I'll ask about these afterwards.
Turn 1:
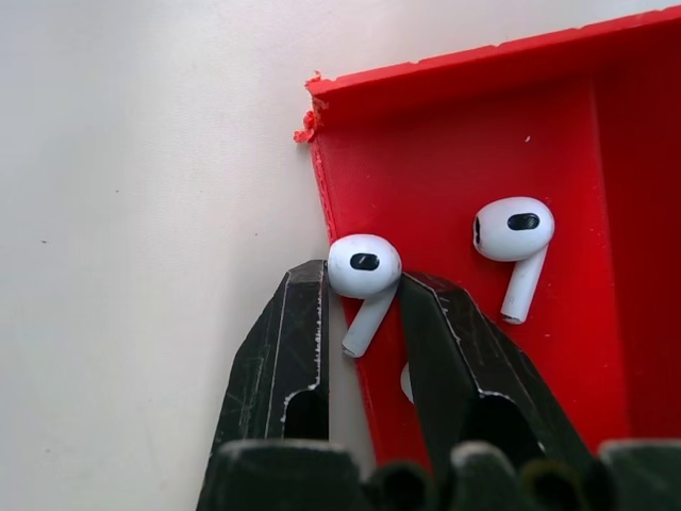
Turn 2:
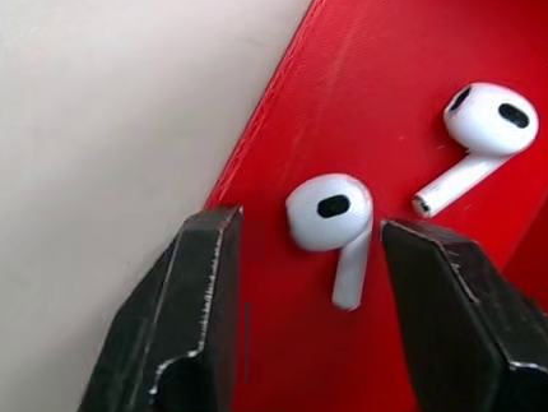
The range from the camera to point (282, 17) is 4 inches.
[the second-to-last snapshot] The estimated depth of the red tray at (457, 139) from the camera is 4 inches.
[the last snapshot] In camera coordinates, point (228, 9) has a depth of 4 inches.
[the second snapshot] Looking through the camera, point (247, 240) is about 4 inches away.
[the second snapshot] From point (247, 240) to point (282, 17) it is 2 inches.
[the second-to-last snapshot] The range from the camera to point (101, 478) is 5 inches.
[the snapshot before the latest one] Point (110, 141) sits 4 inches from the camera.
